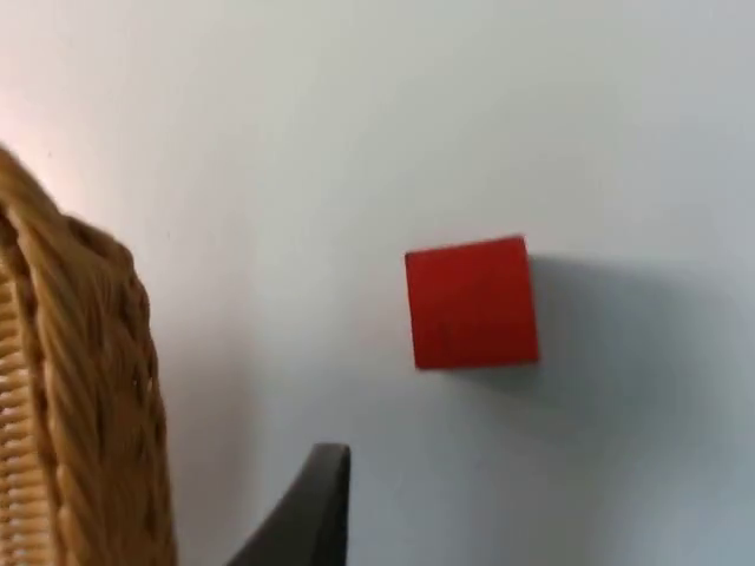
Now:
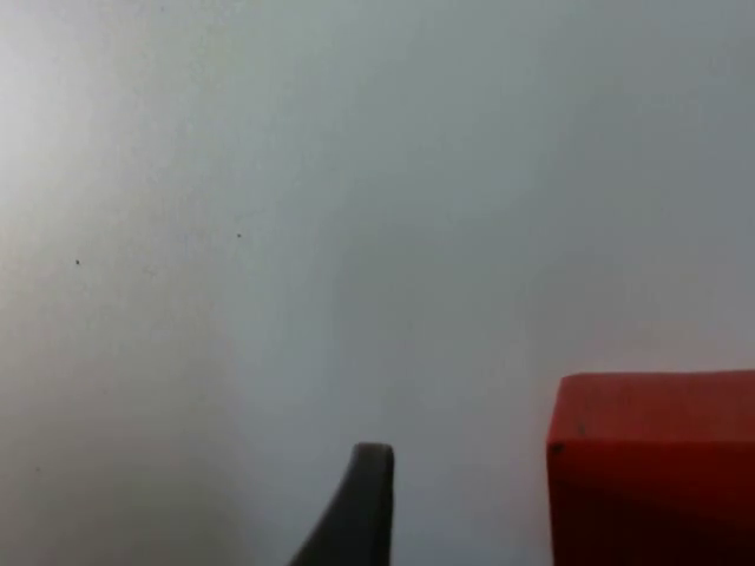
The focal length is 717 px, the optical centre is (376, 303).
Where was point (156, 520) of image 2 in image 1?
[210, 371]
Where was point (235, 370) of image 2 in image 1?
[260, 281]
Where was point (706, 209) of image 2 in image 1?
[488, 182]
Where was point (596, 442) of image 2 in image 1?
[428, 251]
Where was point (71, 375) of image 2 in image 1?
[163, 294]
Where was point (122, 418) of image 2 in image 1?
[193, 314]
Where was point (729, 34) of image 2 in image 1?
[493, 107]
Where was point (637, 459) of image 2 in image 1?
[444, 255]
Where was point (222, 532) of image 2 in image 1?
[249, 372]
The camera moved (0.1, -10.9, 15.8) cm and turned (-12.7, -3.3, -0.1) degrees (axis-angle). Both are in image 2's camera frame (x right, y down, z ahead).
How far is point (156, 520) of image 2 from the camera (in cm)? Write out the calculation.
Same point in image 1: (210, 371)
Lens distortion: small
Corrected for the turn = (210, 371) rotated by (12.7, 3.3, 0.1) degrees = (253, 211)
Parallax in y = 211 - 520 = -309 px
Pixels from centre = 211 - 303 = -92 px
Depth = (focal length * move down - pixels from centre * move ahead) / parallax = (717 * (-10.9) - (-92) * 15.8) / (-309) = (-7815.3 - (-1453.6)) / (-309) = -6361.7 / (-309) = 20.6 cm
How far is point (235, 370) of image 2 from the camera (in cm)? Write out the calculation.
Same point in image 1: (260, 281)
Lens distortion: small
Corrected for the turn = (260, 281) rotated by (12.7, 3.3, 0.1) degrees = (299, 119)
Parallax in y = 119 - 370 = -251 px
Pixels from centre = 119 - 303 = -184 px
Depth = (focal length * move down - pixels from centre * move ahead) / parallax = (717 * (-10.9) - (-184) * 15.8) / (-251) = (-7815.3 - (-2907.2)) / (-251) = -4908.1 / (-251) = 19.6 cm
